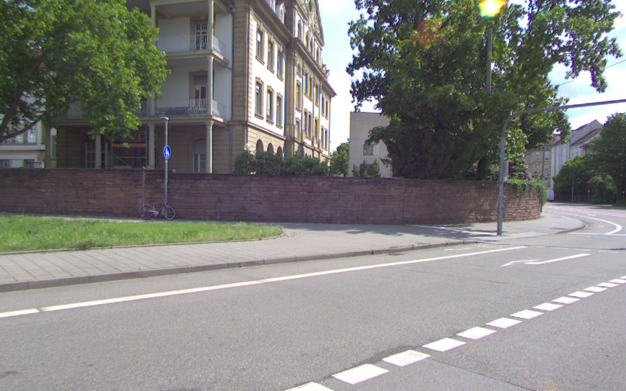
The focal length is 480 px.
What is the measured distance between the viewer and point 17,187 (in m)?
23.6

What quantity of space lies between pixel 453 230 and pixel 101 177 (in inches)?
664

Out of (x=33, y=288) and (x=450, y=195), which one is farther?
(x=450, y=195)

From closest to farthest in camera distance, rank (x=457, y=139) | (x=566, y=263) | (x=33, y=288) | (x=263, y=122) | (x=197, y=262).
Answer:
(x=33, y=288)
(x=197, y=262)
(x=566, y=263)
(x=457, y=139)
(x=263, y=122)

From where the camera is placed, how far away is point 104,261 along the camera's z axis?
9563mm

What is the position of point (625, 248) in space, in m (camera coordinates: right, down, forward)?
(9.97, 1.63, 16.04)

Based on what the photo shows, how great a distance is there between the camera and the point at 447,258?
12686mm

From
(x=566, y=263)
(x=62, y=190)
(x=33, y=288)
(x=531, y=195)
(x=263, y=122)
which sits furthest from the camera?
(x=263, y=122)

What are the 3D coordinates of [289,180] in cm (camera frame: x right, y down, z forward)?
(-116, -69, 2293)

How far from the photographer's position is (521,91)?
27283mm

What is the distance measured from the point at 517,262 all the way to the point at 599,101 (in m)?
11.8

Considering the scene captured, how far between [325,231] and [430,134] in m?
9.20

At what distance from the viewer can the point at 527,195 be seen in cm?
3175

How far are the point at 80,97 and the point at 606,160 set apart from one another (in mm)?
85295

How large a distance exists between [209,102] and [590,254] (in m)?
24.6

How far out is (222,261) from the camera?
1041 cm

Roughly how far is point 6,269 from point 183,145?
28.0 meters

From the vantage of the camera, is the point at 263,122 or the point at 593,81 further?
the point at 263,122

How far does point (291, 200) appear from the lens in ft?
75.6

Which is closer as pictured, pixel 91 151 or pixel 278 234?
pixel 278 234

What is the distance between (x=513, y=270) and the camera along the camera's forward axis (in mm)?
10544

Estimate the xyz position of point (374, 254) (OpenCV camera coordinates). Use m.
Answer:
(1.69, 1.58, 13.42)

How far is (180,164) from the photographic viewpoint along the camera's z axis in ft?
117
